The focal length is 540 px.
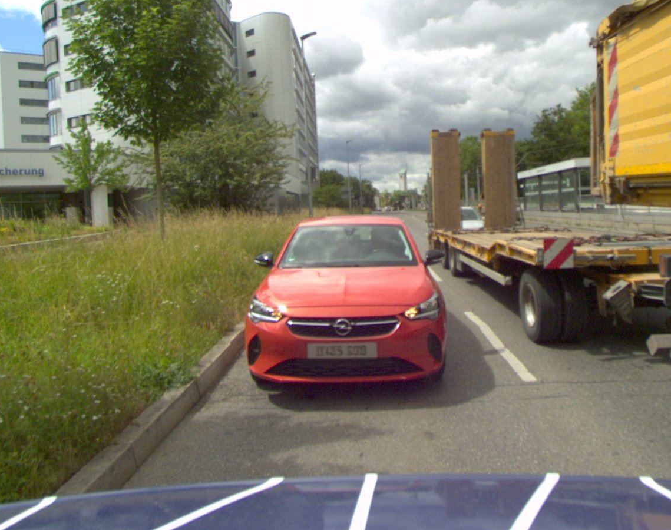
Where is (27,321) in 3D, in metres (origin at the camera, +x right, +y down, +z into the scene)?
(-3.11, 0.54, 5.83)

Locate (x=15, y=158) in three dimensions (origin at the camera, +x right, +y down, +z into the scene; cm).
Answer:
(-2080, -716, 3634)

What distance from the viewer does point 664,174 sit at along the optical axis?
2.63 meters

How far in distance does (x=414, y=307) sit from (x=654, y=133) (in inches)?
87.9

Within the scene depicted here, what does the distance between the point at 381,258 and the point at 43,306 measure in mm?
3807

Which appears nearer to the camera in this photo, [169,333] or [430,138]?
[169,333]

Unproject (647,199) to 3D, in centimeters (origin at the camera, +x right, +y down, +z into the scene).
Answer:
(174, -36, 283)

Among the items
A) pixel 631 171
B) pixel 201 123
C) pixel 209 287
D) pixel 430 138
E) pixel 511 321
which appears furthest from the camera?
pixel 430 138

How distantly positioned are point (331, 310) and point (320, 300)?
0.76 ft

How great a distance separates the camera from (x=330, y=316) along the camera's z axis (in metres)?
4.26

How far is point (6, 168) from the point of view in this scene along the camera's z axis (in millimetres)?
36134

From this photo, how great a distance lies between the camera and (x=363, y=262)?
20.1 ft

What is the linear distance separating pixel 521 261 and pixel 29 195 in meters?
46.6

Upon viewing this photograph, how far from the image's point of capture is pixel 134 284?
23.3 ft

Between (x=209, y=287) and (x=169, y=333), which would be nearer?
(x=169, y=333)

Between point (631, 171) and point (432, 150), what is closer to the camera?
point (631, 171)

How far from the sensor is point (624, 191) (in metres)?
3.09

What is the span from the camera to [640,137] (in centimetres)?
282

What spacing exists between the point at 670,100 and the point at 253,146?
1890 cm

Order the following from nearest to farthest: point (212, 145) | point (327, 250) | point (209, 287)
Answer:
point (327, 250) → point (209, 287) → point (212, 145)

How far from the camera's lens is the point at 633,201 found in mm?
3105

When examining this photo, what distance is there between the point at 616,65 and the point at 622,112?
299 mm

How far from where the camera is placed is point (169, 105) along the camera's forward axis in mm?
11933
